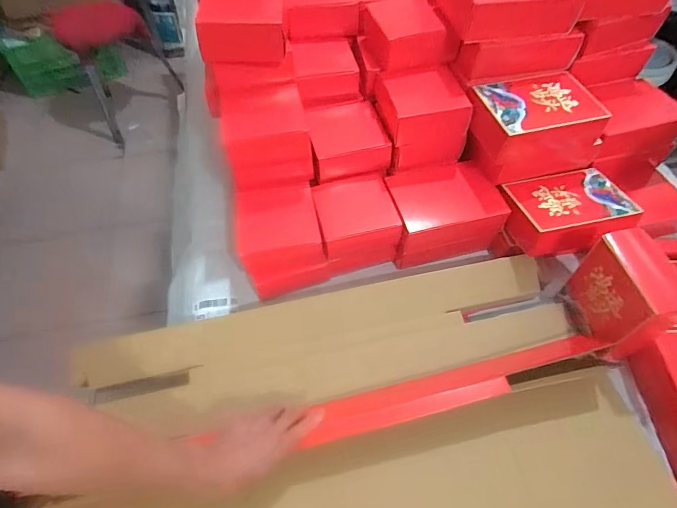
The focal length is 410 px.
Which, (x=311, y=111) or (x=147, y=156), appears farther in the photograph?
(x=147, y=156)

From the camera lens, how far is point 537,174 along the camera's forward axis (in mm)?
700

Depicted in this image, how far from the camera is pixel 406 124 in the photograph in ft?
2.128

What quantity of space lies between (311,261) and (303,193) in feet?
0.394

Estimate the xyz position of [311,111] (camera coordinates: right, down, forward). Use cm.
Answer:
(-4.8, -25.8, 75.2)

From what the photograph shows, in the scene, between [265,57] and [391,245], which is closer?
[265,57]

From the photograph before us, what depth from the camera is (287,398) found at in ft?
1.899

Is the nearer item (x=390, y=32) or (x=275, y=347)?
(x=275, y=347)

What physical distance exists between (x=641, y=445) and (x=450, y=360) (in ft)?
0.884

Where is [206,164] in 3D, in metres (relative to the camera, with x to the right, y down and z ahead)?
(-0.278, -0.187, 0.871)

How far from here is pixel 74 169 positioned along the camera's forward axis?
205.2 cm

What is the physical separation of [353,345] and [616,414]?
1.247 feet

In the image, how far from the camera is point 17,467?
28.6 centimetres

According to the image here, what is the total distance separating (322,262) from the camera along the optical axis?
0.667 m

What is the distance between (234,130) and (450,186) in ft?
1.282

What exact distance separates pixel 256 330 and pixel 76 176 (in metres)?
1.886

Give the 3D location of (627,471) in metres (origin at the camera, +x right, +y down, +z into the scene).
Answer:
(0.388, 0.292, 0.558)

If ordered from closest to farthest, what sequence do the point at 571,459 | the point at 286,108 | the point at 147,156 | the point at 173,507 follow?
the point at 173,507 → the point at 571,459 → the point at 286,108 → the point at 147,156

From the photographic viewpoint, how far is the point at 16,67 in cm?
222.9

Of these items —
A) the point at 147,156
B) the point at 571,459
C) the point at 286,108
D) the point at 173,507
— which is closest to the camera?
the point at 173,507

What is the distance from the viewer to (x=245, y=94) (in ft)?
2.223

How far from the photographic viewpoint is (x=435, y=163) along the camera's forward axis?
2.329 feet

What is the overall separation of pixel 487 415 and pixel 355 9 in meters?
0.697
